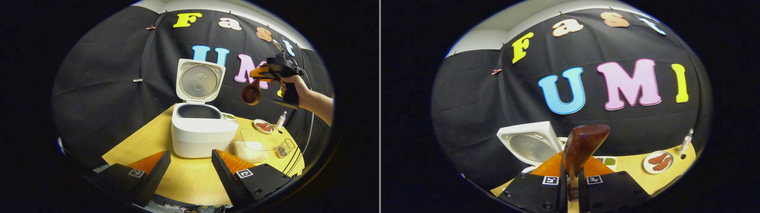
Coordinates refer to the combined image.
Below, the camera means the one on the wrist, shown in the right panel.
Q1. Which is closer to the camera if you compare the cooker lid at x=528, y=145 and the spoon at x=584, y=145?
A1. spoon

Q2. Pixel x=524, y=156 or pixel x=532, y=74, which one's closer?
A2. pixel x=524, y=156

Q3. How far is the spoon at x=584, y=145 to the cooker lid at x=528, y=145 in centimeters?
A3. 30.2

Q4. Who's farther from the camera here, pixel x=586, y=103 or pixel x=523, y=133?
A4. pixel x=586, y=103

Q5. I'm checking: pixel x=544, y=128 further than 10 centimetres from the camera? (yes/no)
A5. yes

